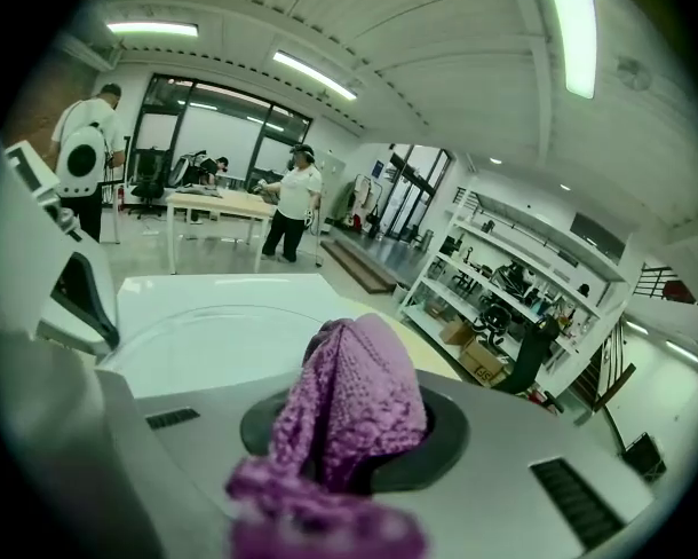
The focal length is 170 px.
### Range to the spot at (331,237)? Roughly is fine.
4.28m

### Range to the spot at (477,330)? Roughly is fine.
1.38m

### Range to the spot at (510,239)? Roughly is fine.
4.81m

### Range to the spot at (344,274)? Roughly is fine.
2.86m

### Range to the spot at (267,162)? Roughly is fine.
3.13m

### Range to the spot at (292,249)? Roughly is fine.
2.45m

